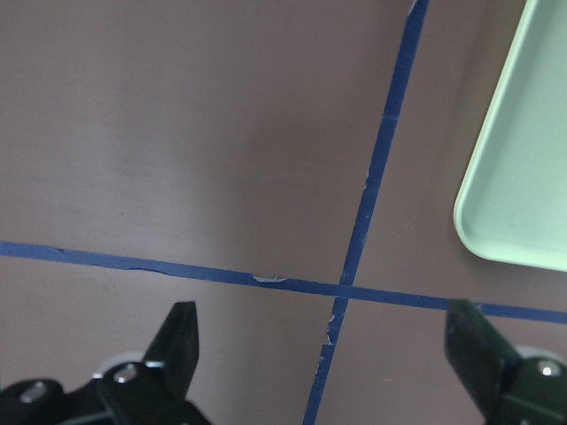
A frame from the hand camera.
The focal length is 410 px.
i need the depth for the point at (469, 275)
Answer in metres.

0.286

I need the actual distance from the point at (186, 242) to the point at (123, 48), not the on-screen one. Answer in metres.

0.118

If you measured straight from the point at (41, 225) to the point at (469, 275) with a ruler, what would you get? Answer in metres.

0.282

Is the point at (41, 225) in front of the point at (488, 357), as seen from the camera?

no

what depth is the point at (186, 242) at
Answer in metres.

0.266

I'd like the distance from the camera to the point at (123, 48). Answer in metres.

0.223

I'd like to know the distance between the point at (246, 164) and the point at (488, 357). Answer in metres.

0.173

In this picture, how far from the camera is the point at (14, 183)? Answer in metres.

0.247

